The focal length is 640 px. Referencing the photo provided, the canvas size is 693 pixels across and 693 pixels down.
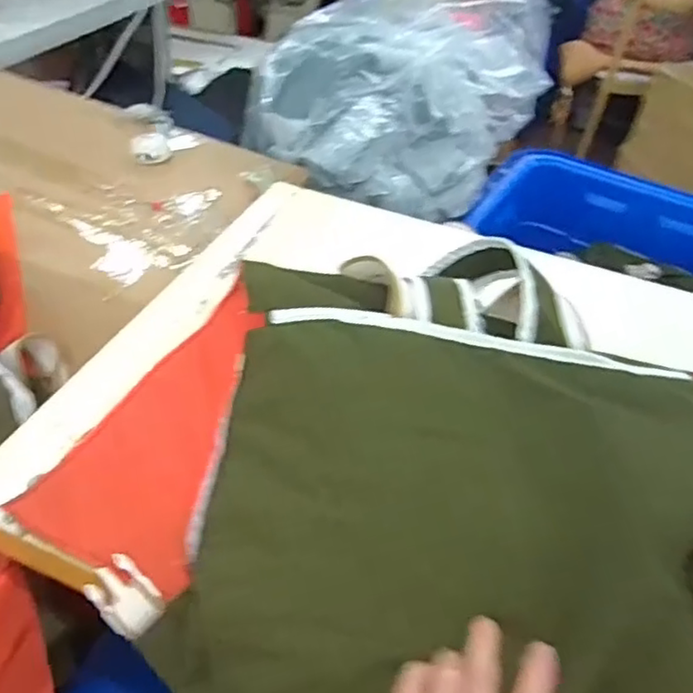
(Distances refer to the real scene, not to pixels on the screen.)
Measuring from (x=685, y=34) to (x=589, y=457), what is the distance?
2.202 meters

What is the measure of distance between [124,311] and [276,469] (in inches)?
12.01

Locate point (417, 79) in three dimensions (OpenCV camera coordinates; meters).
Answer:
(0.106, -0.401, 0.961)

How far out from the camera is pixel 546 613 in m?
0.396

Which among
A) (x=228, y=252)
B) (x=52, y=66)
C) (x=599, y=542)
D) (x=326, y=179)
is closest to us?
(x=599, y=542)

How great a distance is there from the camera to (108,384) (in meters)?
0.523

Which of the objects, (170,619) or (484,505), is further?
(484,505)

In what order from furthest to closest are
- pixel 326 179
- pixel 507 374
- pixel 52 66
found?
pixel 52 66
pixel 326 179
pixel 507 374

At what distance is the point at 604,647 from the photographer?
0.381 m

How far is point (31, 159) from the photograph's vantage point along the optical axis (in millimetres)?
828

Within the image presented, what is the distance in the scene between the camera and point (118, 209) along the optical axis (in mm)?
778

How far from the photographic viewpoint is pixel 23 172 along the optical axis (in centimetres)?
79.5

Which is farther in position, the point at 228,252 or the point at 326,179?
the point at 326,179

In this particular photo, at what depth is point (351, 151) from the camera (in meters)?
0.928

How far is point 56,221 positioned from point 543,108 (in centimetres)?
226.3

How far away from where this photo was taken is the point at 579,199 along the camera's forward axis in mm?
1232

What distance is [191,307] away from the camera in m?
0.604

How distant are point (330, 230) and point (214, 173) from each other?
9.02 inches

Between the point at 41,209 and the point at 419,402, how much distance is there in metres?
0.545

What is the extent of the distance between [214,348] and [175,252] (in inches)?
9.98

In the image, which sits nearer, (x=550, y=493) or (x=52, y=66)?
(x=550, y=493)

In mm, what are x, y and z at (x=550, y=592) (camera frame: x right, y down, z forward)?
(124, 150, 402)

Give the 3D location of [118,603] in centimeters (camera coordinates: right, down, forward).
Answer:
(-13.9, 15.6, 39.3)
